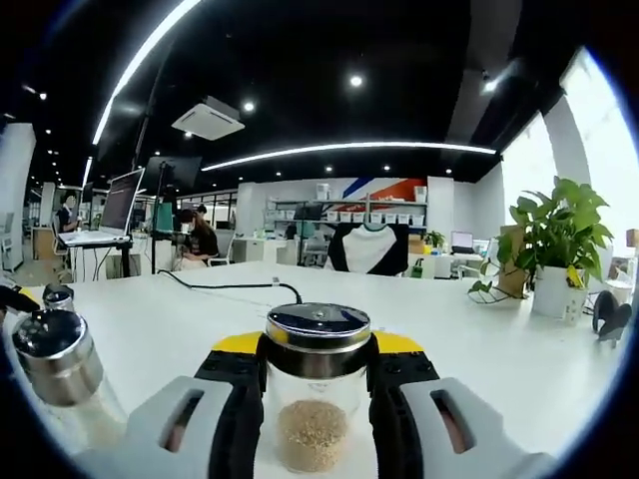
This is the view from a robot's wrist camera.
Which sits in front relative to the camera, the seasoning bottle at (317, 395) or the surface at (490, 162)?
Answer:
seasoning bottle at (317, 395)
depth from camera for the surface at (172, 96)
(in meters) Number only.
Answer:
2.043
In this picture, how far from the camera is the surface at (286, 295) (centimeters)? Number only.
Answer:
54.3
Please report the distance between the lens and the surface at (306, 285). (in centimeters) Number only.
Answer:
67.9
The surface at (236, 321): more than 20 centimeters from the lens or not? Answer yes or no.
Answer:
yes
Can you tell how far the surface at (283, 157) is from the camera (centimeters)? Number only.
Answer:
485.2
